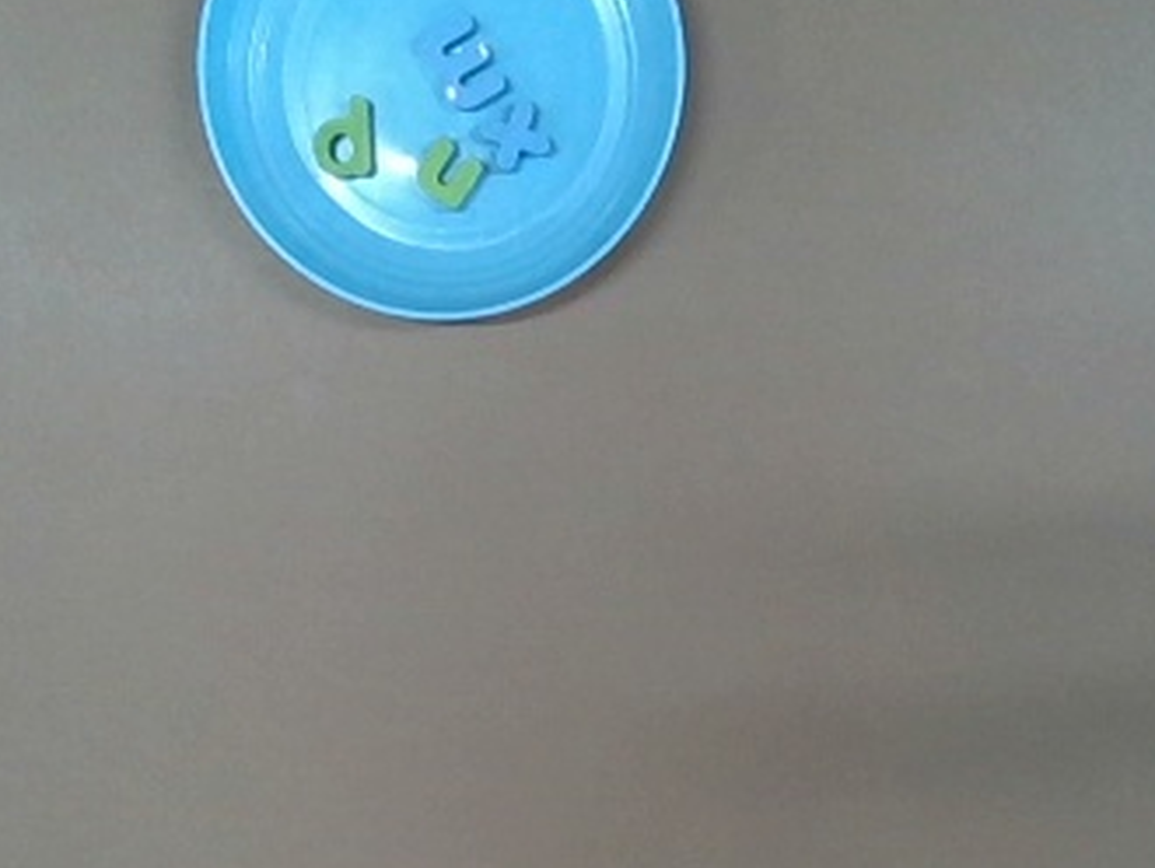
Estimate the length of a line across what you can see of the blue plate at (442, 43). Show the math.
Real size: about 19.8 cm
Edge pixels: (201, 66), (684, 66)
Apparent size = 684 - 201 = 483 px
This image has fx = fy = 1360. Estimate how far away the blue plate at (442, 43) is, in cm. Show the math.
Depth = focal length * real size / apparent size = 1360 * 19.8 / 483 = 55.8 cm
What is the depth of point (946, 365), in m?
0.594
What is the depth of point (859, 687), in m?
0.620
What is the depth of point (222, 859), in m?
0.639
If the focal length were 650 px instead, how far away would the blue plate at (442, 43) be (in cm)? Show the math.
Depth = focal length * real size / apparent size = 650 * 19.8 / 483 = 26.6 cm
